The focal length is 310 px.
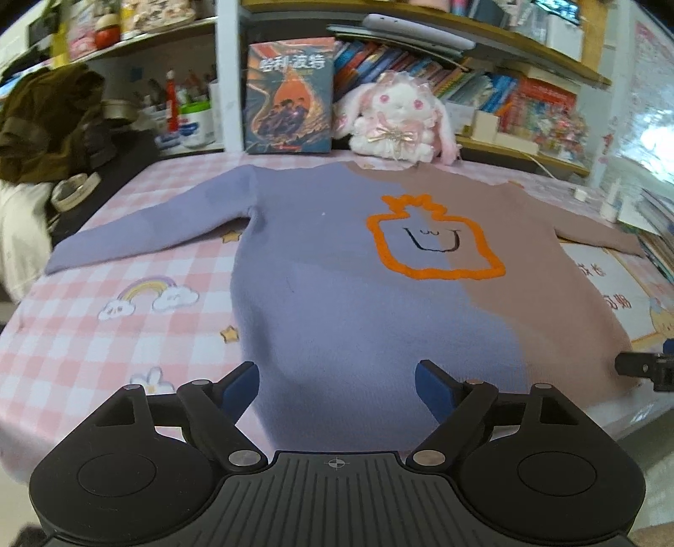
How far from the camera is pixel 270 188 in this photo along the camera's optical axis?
38.8 cm

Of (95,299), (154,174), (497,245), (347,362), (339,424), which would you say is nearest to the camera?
(339,424)

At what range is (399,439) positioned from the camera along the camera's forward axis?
16.4cm

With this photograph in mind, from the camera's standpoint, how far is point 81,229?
344 millimetres

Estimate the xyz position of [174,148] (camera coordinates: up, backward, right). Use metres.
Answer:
(0.331, -0.612, -0.383)

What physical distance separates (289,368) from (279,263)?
0.11 metres

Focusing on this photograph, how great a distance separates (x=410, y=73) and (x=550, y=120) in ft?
1.28

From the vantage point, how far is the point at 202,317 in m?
0.24

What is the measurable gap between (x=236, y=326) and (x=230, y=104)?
49.6cm

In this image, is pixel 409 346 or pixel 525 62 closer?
pixel 409 346

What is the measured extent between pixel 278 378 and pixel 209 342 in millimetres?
66

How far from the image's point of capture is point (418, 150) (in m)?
0.52

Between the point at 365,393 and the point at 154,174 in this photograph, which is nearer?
the point at 365,393

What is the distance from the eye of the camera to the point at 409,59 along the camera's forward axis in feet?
1.75

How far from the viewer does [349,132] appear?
535mm

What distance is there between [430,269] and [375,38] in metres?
0.53

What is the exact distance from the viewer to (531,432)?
61 millimetres

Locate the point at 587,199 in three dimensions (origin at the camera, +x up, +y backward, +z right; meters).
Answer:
(0.207, -0.529, 0.571)

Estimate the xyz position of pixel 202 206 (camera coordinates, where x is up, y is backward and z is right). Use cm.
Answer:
(10.3, -35.5, -16.8)

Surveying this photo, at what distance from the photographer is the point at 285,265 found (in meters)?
0.27

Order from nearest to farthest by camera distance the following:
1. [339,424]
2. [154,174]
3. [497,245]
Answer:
[339,424]
[497,245]
[154,174]

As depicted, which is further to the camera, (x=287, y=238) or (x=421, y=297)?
(x=287, y=238)

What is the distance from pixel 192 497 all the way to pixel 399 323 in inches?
7.50
